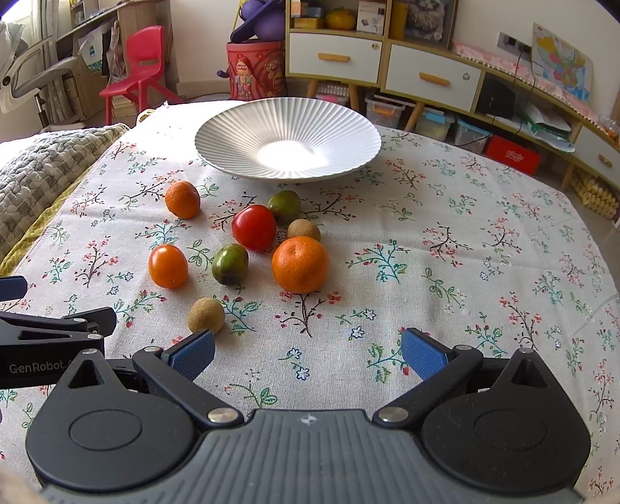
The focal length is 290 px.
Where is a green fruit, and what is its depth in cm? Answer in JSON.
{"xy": [230, 264], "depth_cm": 20.1}
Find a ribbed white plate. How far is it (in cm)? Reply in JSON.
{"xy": [233, 127], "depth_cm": 32.6}
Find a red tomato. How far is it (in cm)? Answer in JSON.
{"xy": [254, 227], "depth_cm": 22.3}
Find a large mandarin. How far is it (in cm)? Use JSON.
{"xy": [300, 264], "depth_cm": 19.2}
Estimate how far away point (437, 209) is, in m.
0.289
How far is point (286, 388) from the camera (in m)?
0.167
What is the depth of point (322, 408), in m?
0.159
